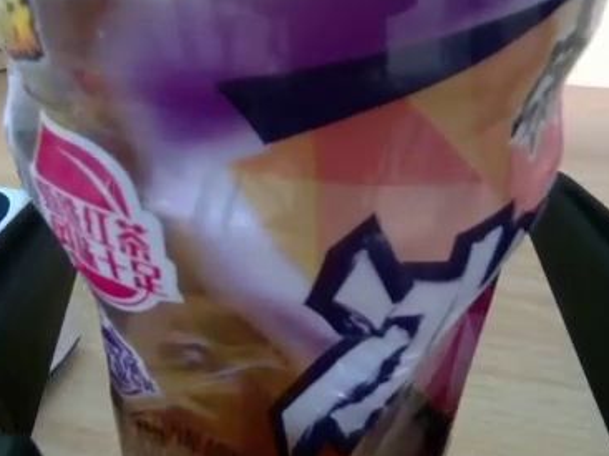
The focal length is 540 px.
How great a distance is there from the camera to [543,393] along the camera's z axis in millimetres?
203

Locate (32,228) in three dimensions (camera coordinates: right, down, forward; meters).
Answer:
(-0.050, 0.000, 0.097)

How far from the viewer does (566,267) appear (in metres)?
0.107

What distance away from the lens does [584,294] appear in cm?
10.1

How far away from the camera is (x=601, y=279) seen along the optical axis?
96 millimetres

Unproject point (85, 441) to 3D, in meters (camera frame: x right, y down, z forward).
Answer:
(-0.072, 0.070, 0.178)

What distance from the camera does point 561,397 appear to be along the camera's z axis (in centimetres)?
20.2

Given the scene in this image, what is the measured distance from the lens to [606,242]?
0.326 feet

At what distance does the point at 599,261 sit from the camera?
0.096 meters

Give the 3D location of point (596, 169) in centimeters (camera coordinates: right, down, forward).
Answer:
(17.3, -3.5, 33.3)

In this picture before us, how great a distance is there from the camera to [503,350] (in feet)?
0.718

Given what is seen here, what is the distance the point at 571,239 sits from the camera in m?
0.104
